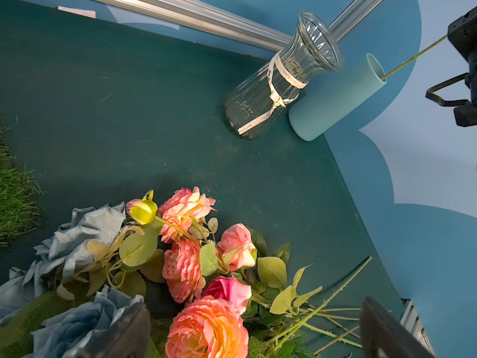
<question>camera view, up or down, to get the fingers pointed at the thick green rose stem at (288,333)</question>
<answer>down</answer>
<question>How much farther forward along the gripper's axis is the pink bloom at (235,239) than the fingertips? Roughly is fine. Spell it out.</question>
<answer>one hundred ninety-four millimetres</answer>
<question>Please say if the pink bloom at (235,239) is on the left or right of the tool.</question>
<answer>left</answer>
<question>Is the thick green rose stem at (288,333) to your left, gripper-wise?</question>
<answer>no</answer>
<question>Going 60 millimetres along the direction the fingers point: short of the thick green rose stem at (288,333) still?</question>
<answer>yes</answer>
